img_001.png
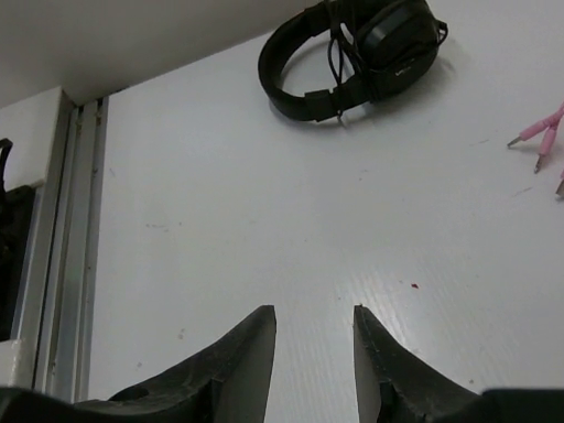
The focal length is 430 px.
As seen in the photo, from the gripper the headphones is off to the right.
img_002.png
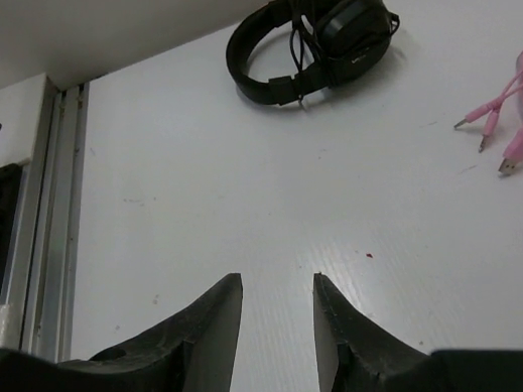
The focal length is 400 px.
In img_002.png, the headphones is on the right.
